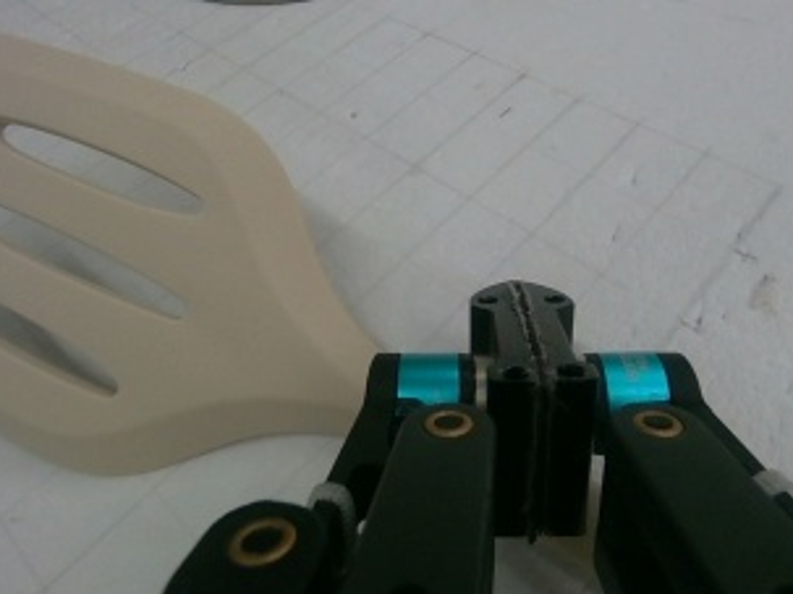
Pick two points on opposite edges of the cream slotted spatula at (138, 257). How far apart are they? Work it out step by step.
Real size ≈ 7.5 cm
Edges: (138, 77), (138, 469)
Apparent size = 469 - 77 = 392 px
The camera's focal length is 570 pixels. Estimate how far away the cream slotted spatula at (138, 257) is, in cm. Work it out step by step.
Distance = focal length * real size / apparent size = 570 * 7.5 / 392 = 10.9 cm
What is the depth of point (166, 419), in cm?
11.2
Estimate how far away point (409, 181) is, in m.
0.15
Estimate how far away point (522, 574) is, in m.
0.10
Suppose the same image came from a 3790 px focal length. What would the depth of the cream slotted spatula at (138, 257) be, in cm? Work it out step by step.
Distance = focal length * real size / apparent size = 3790 * 7.5 / 392 = 72.5 cm
